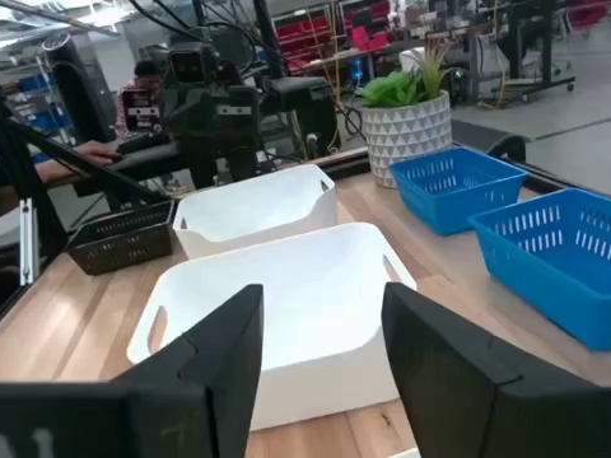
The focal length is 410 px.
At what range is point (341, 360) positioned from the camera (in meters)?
0.266

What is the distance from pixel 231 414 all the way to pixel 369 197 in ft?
1.959

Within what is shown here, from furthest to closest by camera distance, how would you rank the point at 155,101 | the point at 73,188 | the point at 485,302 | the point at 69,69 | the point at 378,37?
1. the point at 378,37
2. the point at 69,69
3. the point at 73,188
4. the point at 155,101
5. the point at 485,302

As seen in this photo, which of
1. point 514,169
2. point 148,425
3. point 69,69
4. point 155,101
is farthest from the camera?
point 69,69

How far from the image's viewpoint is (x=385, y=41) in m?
3.455

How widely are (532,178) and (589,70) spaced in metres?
4.187

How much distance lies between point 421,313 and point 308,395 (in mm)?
219

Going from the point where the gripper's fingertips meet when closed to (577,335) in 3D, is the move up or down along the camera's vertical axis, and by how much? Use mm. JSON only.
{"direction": "down", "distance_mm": 57}

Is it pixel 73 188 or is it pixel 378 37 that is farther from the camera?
pixel 378 37

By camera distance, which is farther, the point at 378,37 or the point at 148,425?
the point at 378,37

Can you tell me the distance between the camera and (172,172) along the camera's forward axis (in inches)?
41.60

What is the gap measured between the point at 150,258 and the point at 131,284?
0.078 metres

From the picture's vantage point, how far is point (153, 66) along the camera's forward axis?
54.3cm

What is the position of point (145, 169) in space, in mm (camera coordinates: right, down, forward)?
(-410, -152, 1030)

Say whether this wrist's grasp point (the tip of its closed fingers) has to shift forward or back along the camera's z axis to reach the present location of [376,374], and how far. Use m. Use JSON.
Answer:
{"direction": "forward", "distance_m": 0.165}

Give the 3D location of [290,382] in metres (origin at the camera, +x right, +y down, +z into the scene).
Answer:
(-0.010, 0.102, 0.272)

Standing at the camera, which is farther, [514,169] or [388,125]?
[388,125]

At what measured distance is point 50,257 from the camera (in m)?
0.703

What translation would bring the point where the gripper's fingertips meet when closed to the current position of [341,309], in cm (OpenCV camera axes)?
(2.9, 5.8, 28.1)

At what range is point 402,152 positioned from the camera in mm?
626

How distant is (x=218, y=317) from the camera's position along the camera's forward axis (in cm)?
8.2

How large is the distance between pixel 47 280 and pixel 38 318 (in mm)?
127

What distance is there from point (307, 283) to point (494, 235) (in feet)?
0.546

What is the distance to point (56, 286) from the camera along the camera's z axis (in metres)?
0.569

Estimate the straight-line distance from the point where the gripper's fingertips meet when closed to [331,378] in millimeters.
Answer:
184

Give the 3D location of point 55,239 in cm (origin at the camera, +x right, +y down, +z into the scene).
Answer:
(-44.8, 1.9, 70.7)

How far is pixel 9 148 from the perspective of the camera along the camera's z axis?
24.71 inches
